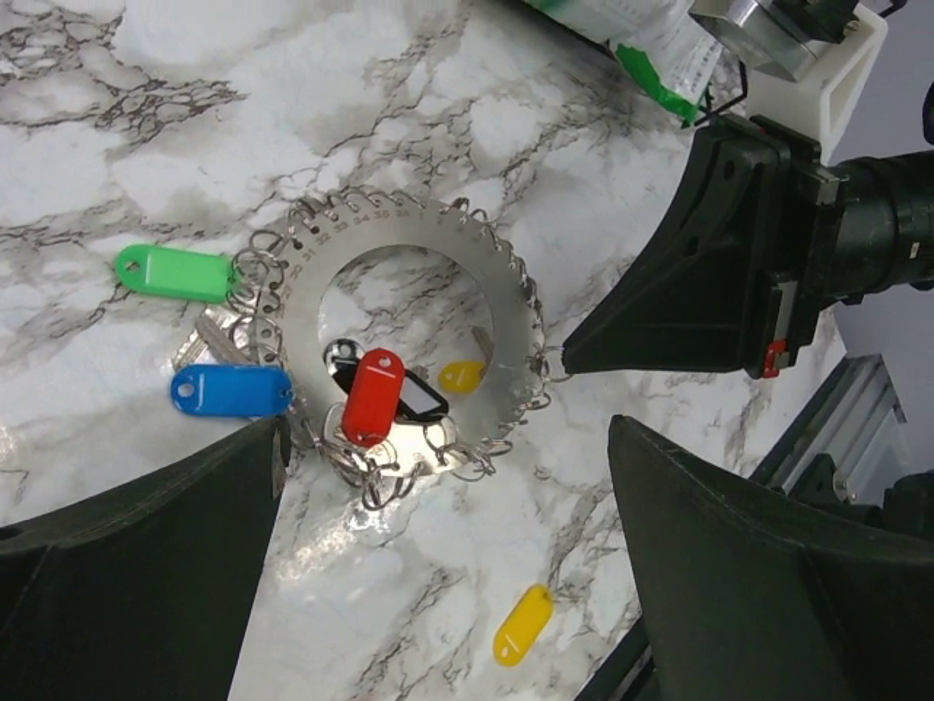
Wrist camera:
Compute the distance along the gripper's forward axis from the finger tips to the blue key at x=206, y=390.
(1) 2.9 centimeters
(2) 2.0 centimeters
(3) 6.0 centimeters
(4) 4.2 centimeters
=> 3
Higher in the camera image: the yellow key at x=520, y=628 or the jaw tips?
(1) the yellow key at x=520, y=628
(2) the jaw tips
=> 2
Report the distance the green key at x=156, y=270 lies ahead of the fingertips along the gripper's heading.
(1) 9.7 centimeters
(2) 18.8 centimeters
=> 1
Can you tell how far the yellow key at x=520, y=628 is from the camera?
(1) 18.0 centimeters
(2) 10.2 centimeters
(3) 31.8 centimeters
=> 3
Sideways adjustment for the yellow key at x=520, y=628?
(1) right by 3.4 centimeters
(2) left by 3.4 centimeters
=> 1
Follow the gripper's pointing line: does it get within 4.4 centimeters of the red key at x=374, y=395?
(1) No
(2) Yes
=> 1
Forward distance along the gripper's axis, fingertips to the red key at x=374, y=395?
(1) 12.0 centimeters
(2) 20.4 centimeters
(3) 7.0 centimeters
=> 3
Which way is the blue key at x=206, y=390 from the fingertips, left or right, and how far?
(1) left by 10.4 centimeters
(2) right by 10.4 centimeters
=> 1
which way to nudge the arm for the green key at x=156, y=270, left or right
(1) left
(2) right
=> 1
